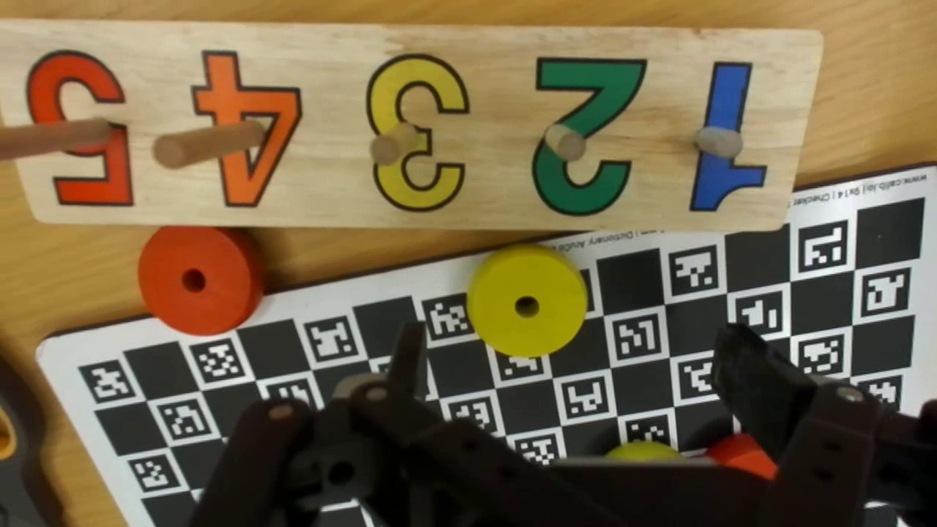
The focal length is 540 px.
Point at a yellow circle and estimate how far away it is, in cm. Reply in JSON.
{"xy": [528, 298], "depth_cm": 16.9}
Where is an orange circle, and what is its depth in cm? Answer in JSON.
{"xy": [200, 273], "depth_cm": 16.7}
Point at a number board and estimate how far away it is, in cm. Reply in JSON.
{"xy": [483, 85], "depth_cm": 13.9}
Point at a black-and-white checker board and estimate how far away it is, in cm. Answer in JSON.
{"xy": [824, 282], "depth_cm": 17.2}
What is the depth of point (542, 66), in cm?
13.8
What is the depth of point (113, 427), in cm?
19.0
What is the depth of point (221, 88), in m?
0.14
